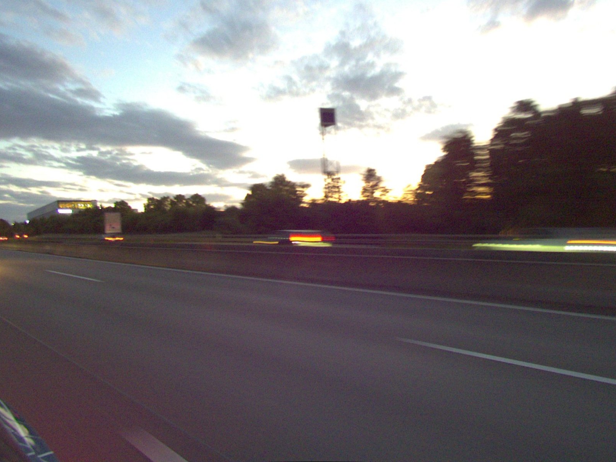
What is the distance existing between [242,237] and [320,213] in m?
16.8

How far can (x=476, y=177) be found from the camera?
111ft

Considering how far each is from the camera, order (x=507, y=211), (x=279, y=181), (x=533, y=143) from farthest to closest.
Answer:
1. (x=279, y=181)
2. (x=507, y=211)
3. (x=533, y=143)

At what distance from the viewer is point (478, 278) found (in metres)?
8.59

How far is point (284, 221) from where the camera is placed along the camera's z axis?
56.5 metres

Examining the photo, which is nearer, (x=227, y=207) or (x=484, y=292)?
(x=484, y=292)

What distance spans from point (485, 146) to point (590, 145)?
7421 mm

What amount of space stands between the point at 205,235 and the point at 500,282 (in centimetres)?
5930

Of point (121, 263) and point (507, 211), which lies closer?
point (121, 263)

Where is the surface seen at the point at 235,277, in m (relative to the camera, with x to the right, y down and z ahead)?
(-2.56, 1.61, 13.66)

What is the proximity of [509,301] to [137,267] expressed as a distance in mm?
16794

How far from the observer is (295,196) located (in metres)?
62.3

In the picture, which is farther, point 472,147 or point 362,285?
point 472,147

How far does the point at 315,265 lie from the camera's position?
12034 mm

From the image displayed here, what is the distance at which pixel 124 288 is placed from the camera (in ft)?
37.2

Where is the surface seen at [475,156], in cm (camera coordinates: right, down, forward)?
(1424, -619, 3226)

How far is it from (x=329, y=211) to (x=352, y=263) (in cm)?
5048

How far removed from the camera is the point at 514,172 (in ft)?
99.3

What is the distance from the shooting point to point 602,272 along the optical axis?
23.2 ft

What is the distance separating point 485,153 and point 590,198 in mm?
8195

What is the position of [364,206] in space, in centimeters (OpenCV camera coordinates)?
(890, -375, 6070)

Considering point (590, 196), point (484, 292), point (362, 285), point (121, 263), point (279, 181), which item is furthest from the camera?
point (279, 181)

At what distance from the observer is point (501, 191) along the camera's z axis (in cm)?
3205
